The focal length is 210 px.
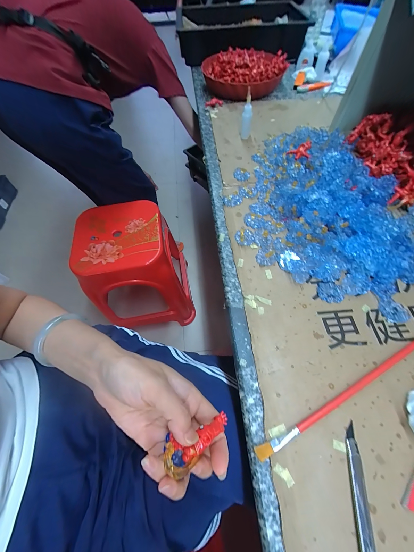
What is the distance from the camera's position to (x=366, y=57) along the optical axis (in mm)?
378

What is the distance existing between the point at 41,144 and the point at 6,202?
64.26 inches

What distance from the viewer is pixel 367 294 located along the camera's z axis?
0.963 feet

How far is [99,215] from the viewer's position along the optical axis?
30.04 inches

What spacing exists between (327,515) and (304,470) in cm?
3.3

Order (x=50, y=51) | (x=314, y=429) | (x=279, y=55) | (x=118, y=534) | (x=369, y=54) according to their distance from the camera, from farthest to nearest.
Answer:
(x=279, y=55)
(x=50, y=51)
(x=369, y=54)
(x=118, y=534)
(x=314, y=429)

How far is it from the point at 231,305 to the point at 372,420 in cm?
19.8

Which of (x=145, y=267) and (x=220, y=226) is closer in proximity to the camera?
(x=220, y=226)

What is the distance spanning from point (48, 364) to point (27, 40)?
70.9cm

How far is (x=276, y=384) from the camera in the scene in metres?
0.245

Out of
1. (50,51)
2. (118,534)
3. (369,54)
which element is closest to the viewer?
(118,534)

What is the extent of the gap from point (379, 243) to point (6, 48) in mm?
887

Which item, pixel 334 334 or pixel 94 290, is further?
pixel 94 290

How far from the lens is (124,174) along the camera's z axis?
0.717 metres

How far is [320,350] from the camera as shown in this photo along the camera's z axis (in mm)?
260

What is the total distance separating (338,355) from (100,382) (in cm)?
26.9

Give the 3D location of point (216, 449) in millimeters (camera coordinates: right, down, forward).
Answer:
(8, 148, 178)

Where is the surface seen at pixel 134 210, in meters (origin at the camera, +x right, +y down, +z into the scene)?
(-0.263, -0.238, 0.756)

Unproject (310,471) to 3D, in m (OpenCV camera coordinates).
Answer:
(0.103, 0.195, 0.207)

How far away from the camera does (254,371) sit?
0.258 m

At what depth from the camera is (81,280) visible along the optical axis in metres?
0.670

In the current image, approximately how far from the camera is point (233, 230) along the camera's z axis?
0.363m

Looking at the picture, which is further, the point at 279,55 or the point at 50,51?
the point at 279,55
